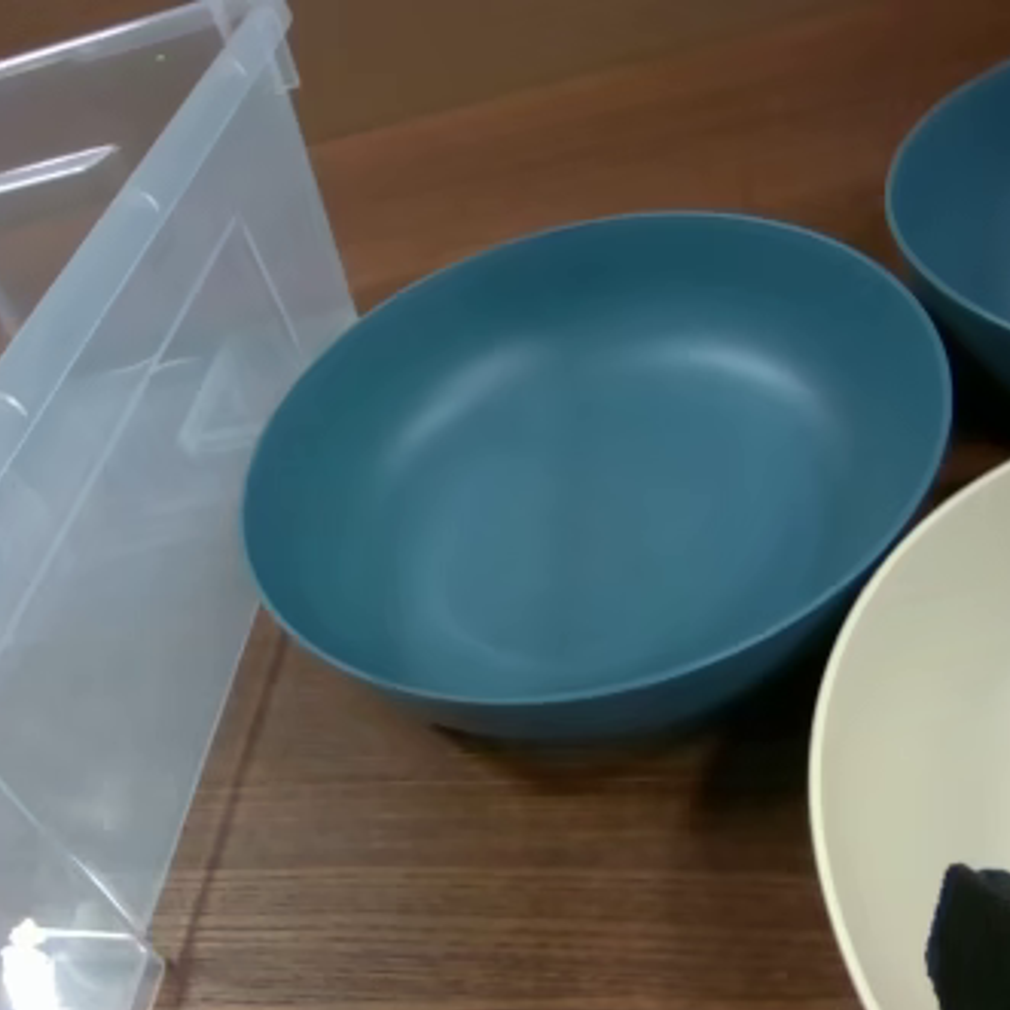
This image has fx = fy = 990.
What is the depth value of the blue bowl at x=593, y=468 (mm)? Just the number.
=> 334
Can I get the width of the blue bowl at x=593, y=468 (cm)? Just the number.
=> 19
